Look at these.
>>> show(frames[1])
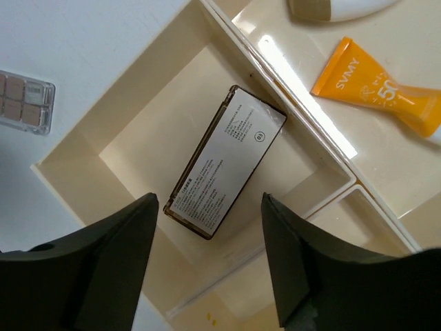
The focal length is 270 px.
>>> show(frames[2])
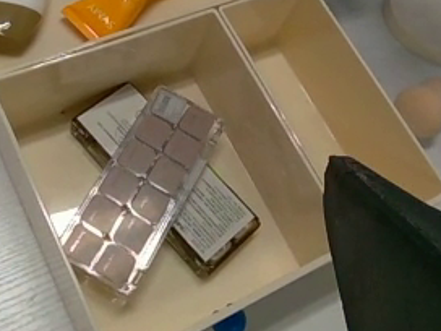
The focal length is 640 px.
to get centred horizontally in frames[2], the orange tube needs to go right.
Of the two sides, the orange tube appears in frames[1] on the right.
